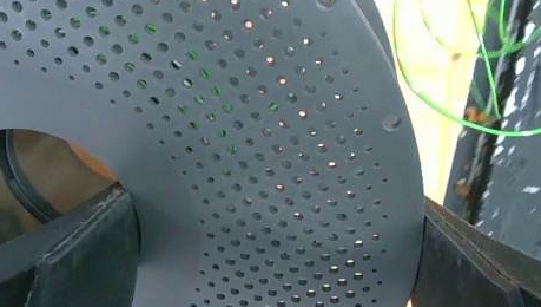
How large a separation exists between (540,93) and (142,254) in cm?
25.0

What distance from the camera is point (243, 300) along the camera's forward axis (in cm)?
13.8

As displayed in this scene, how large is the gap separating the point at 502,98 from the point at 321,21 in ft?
0.723

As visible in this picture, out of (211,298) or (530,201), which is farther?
(530,201)

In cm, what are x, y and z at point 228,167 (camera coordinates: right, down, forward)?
(-1.0, 0.3, 11.9)

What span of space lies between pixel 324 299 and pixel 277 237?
0.071ft

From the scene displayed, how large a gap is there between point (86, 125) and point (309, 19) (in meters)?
0.058

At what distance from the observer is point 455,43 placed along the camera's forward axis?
277 millimetres

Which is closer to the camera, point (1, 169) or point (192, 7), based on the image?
point (192, 7)

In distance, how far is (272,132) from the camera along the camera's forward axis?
0.114 metres

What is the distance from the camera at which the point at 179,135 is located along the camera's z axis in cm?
11.8

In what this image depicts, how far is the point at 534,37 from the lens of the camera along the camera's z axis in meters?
0.283

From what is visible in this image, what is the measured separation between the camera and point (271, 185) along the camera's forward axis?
0.120 m

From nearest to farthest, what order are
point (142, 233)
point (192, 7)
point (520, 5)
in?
1. point (192, 7)
2. point (142, 233)
3. point (520, 5)

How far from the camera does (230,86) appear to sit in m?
0.111

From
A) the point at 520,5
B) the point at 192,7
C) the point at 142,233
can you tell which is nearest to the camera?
the point at 192,7

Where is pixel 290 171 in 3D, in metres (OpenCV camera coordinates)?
(0.005, 0.004, 0.118)

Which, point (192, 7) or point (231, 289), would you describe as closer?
point (192, 7)

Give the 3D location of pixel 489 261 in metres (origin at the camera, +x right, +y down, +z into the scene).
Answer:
(0.039, 0.019, 0.091)

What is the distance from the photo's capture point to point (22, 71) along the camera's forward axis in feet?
0.379

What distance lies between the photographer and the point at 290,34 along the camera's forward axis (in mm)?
104
